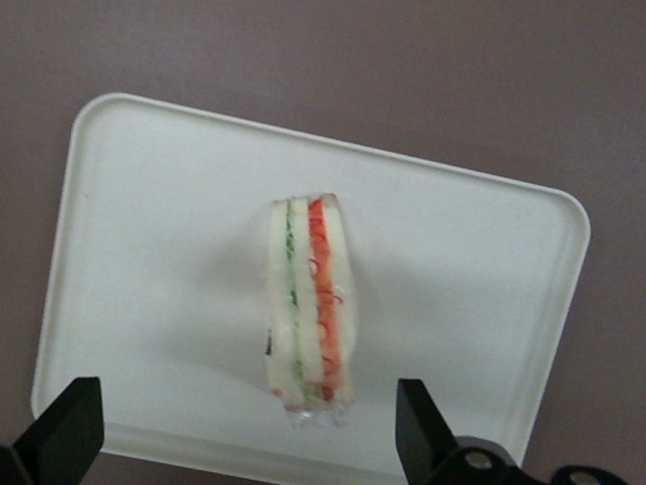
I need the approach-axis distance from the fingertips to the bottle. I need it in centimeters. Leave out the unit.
Not in view.
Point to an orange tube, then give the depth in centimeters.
No orange tube in view.
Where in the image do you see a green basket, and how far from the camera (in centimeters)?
Green basket not found.
